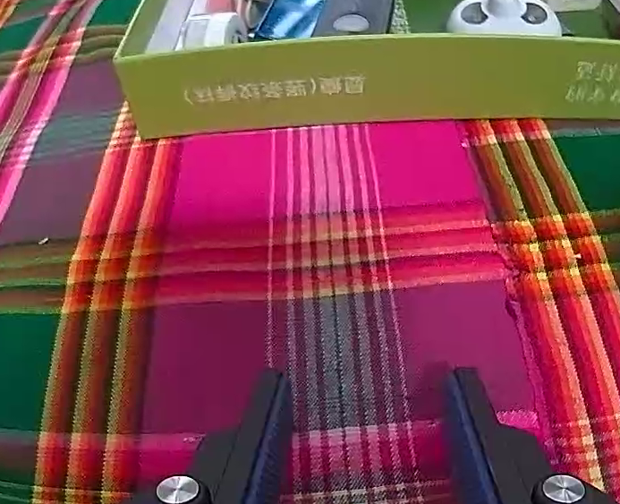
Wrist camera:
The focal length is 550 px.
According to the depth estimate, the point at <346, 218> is 15.9 centimeters from the camera.
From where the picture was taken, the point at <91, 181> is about 18.0 centimeters away.
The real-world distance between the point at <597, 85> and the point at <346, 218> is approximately 9.9 centimeters.
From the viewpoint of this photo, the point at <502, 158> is 16.8 centimeters away.
